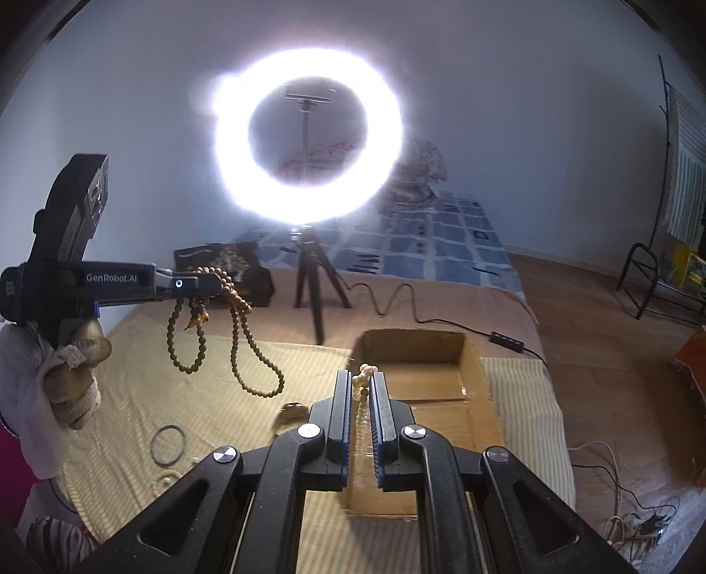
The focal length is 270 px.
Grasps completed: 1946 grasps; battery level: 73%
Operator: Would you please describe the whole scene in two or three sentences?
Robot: A bright ring light on a black tripod stands in a room with pale walls, in front of a bed with blue patterned bedding. In the foreground, black gripper jaws reach over a striped cloth and an open cardboard container, while a second device on the left holds up a string of brown beads. To the right there is a wooden floor with some cables and a dark metal rack.
Operator: Report the depth value at the cardboard box located at x=477, y=375.
Robot: 337 mm
Operator: am i right that the point at x=577, y=292 is further from camera than the point at x=366, y=512
True or false?
Robot: true
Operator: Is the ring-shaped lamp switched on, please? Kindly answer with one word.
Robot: Yes
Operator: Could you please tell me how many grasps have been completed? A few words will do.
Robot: 1946 grasps completed
Operator: Is the point at x=421, y=201 or is the point at x=143, y=274 the farther one from the camera?
Robot: the point at x=421, y=201
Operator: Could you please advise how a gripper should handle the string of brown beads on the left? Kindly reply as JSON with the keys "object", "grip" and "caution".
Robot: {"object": "string of brown beads", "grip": "hold a short section of the strand gently but securely between the jaws", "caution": "move slowly and avoid tugging, so the loops do not snag or the cord break"}
